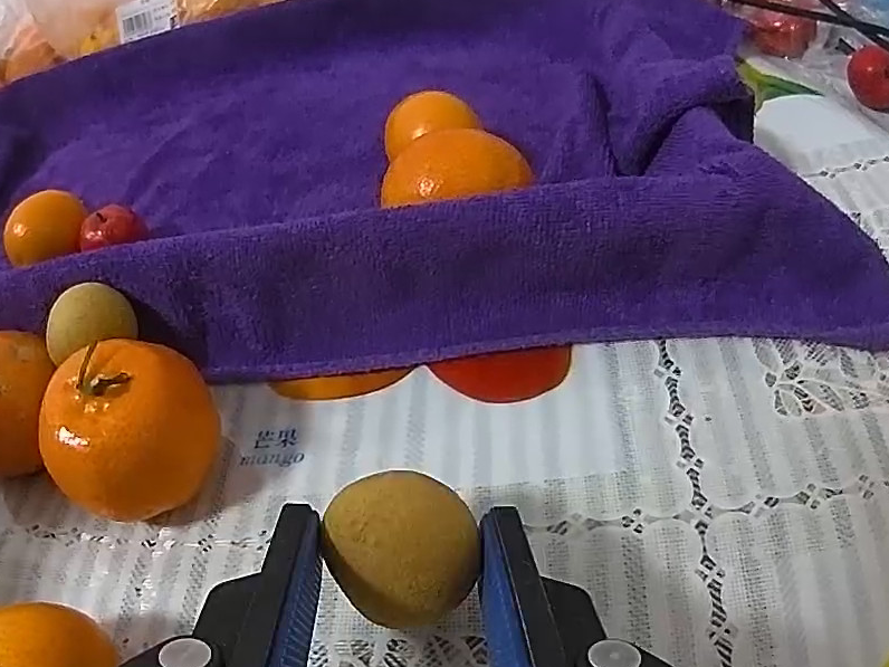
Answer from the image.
Question: Planning a pinch grasp on the small tan round fruit: how wide is it? Round it.
Answer: 1 inch

